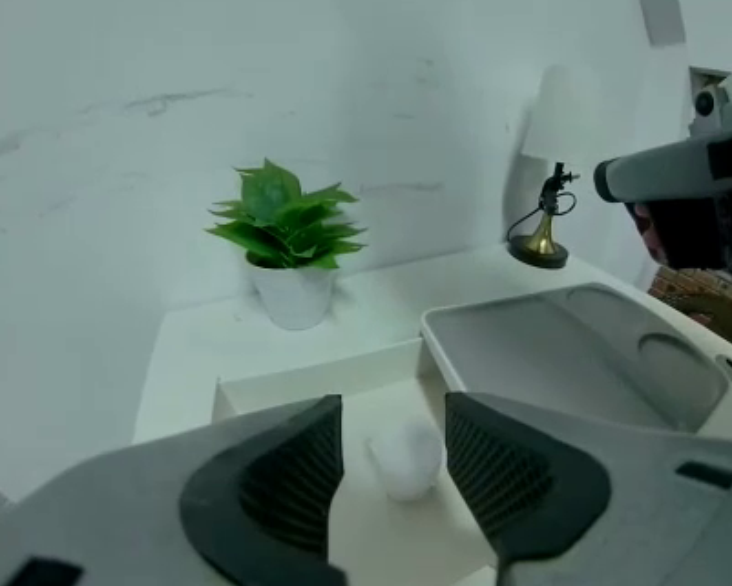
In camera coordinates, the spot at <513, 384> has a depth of 7.0 inches.
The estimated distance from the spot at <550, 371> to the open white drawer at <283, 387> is 8.3 inches.
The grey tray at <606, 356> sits 7.3 inches from the camera.
